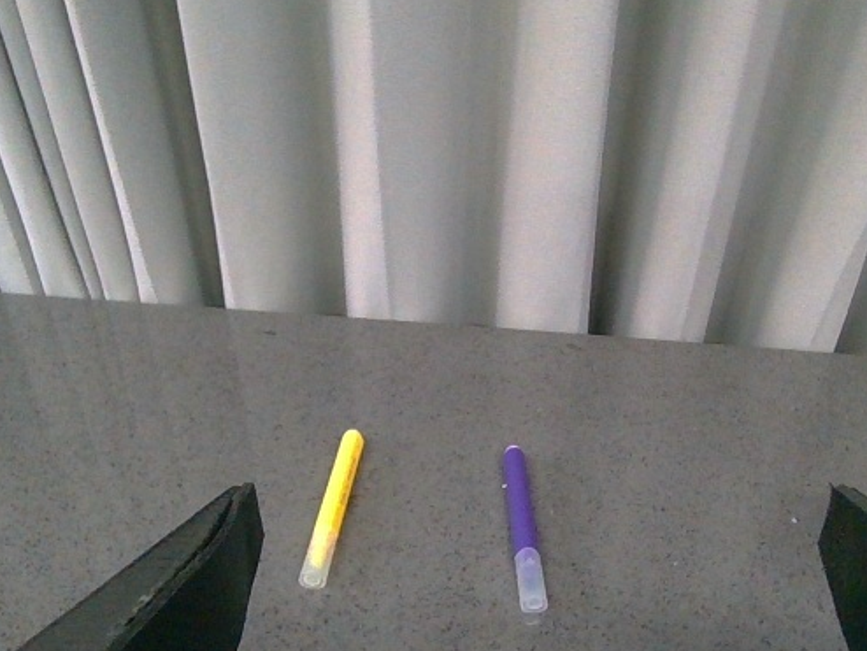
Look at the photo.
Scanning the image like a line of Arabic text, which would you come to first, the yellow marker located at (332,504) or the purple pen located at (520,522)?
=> The purple pen
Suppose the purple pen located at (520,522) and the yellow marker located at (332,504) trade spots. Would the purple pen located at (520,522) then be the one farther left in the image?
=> Yes
